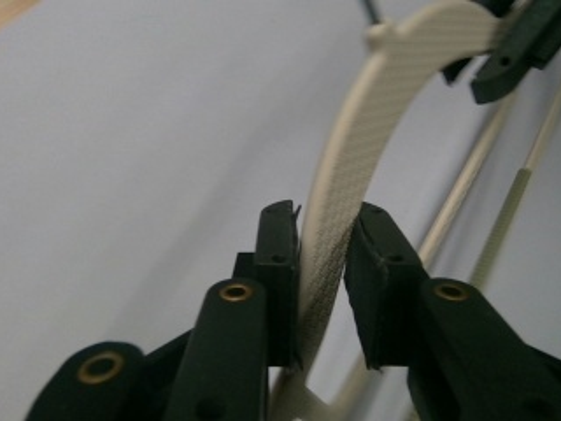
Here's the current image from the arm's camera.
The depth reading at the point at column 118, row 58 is 31.1 centimeters.
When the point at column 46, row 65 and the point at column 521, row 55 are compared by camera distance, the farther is the point at column 46, row 65.
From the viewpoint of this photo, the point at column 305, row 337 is 9.0 centimeters away.
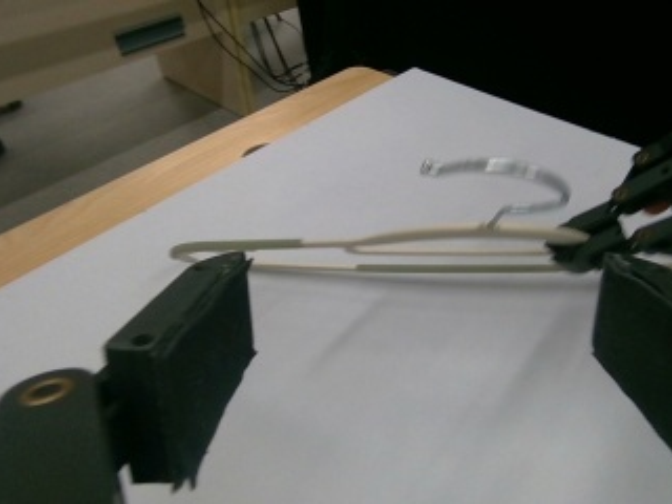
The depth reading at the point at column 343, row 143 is 47.7 centimeters.
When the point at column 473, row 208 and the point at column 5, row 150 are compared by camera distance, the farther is the point at column 5, row 150.
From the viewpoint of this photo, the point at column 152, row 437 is 6.9 centimeters away.
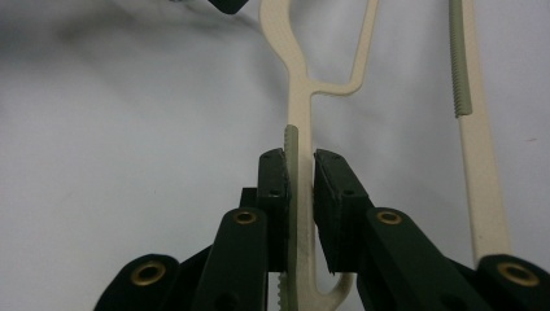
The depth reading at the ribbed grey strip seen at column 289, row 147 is 9.7 centimeters.
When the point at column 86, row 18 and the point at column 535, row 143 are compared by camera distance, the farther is the point at column 86, row 18.
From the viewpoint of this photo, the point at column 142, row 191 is 16.3 centimeters away.
